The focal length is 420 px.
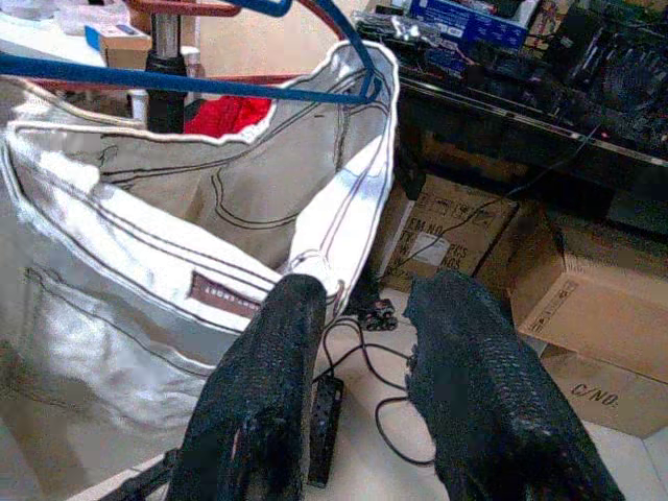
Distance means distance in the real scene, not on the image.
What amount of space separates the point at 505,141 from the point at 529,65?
8.54 inches

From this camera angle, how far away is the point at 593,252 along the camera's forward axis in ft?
2.96

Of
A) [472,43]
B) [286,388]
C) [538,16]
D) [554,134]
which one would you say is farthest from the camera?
[538,16]

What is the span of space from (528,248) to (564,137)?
44.1 cm

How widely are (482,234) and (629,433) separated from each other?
602 millimetres

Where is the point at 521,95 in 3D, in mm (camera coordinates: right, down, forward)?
(338, -269, 746)

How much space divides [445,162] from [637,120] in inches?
16.46

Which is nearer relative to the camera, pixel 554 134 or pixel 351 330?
pixel 554 134

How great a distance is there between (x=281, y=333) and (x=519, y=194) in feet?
3.72

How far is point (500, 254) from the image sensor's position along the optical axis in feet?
3.84

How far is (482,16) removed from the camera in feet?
3.07

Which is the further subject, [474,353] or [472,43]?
[472,43]

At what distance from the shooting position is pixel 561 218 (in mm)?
985

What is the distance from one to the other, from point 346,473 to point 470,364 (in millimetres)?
915

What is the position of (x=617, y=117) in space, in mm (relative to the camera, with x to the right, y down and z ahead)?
(510, -230, 744)

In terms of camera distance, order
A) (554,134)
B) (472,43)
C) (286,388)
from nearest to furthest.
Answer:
(286,388) → (554,134) → (472,43)

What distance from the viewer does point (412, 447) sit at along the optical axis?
929 mm

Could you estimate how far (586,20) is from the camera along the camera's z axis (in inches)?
33.46

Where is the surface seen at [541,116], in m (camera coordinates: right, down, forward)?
(0.340, -0.210, 0.678)

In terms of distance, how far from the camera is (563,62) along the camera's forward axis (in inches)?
34.71

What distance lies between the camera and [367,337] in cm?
113.4

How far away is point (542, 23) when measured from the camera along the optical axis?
1.14m

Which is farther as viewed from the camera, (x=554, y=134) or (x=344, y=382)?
(x=344, y=382)
